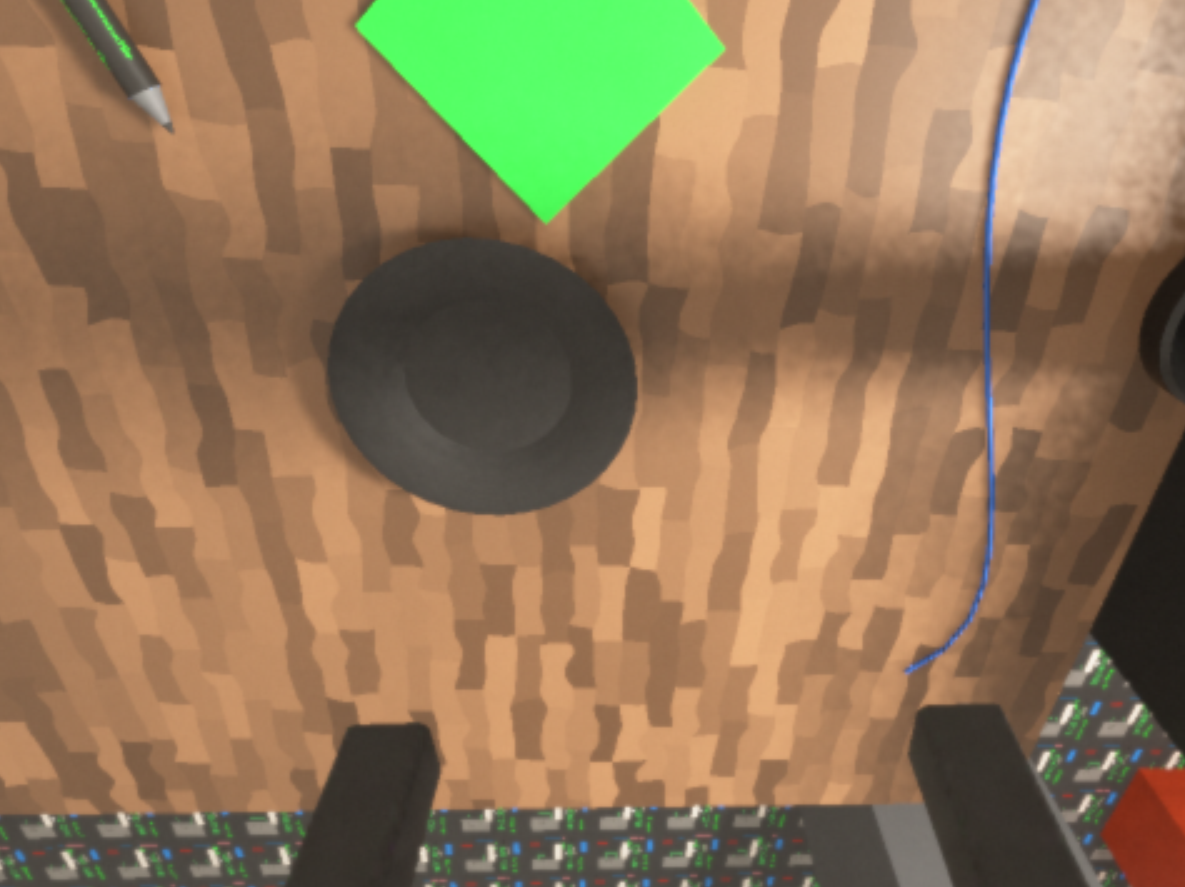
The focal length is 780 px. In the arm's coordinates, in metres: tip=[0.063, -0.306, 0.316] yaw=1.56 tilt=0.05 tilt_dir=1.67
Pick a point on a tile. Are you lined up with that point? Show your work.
Tile: at (541, 28)
Going straight down, the gripper lands at: (626, 261)
Offset right in the picture ~ -0.027 m
Offset up in the picture ~ 0.092 m
Picture right, in the arm's axes = (cos(yaw), sin(yaw)) = (cos(1.56), sin(1.56)) = (0.011, 1.000)
Picture up, in the arm's axes = (-sin(yaw), cos(yaw)) = (-1.000, 0.011)
Move = offset right * picture right + offset up * picture up = -0.027 * (0.011, 1.000) + 0.092 * (-1.000, 0.011) = (-0.092, -0.026) m
Goal = tip + move = (0.063, -0.306) + (-0.092, -0.026) = (-0.029, -0.332) m
Length of the move = sqrt((-0.092)**2 + (-0.026)**2) = 0.096 m
Lined up (within 0.02 m)? 0.096 >= 0.02, so no
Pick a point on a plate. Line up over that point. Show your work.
Plate: at (483, 376)
Going straight down, the gripper lands at: (626, 261)
Offset right in the picture ~ -0.070 m
Offset up in the picture ~ -0.050 m
Picture right, in the arm's axes = (cos(yaw), sin(yaw)) = (cos(1.56), sin(1.56)) = (0.011, 1.000)
Picture up, in the arm's axes = (-sin(yaw), cos(yaw)) = (-1.000, 0.011)
Move = offset right * picture right + offset up * picture up = -0.070 * (0.011, 1.000) + (-0.050) * (-1.000, 0.011) = (0.049, -0.071) m
Goal = tip + move = (0.063, -0.306) + (0.049, -0.071) = (0.112, -0.377) m
Length of the move = sqrt(0.049**2 + (-0.071)**2) = 0.086 m
Lined up already (within 0.02 m)? 0.086 >= 0.02, so no
